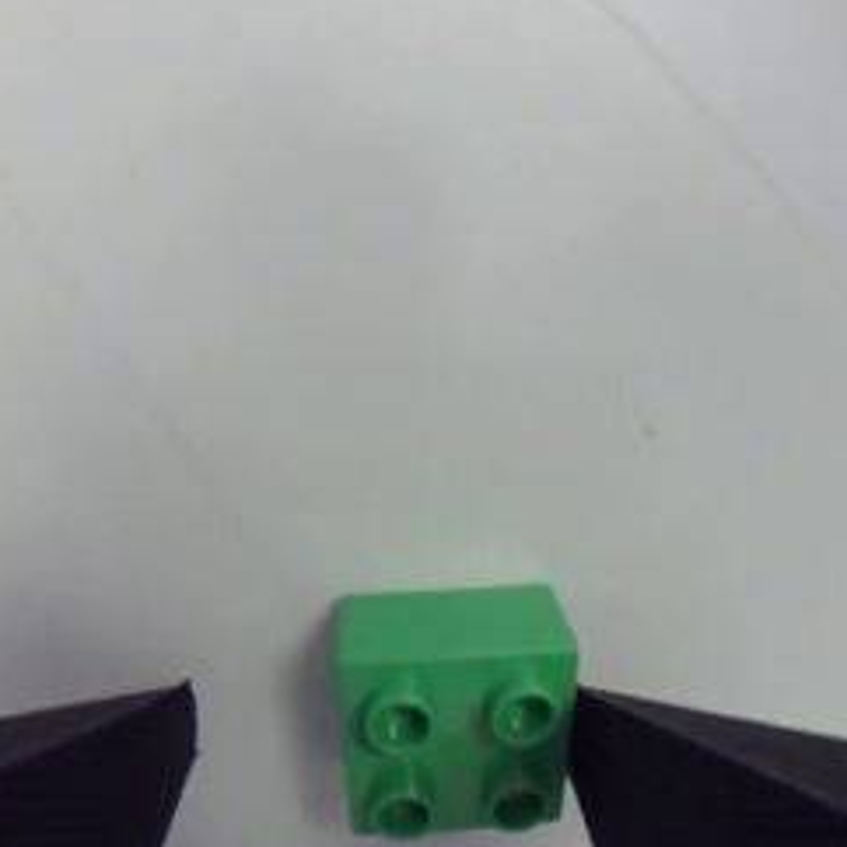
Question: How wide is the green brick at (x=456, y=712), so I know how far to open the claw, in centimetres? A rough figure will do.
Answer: Approx. 3 centimetres.

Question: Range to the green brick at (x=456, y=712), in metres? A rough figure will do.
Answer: Approx. 0.10 metres.

